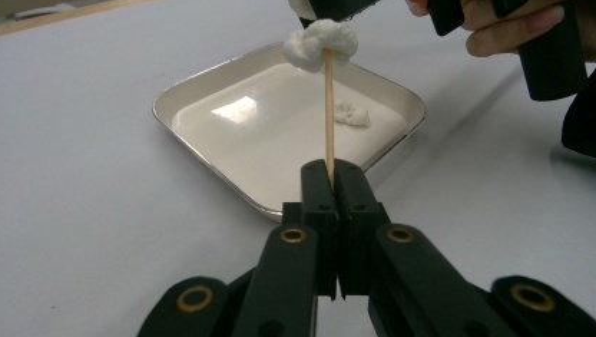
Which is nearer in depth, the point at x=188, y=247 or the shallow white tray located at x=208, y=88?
The closer one is the point at x=188, y=247.
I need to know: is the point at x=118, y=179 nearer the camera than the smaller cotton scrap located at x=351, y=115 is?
yes
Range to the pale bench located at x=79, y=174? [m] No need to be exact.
It's about 0.19 m away.
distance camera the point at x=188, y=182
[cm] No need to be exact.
Estimated at 19 cm.
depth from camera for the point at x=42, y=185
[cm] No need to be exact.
Its depth is about 18 cm.
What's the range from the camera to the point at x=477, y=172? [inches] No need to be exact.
Depth: 8 in.
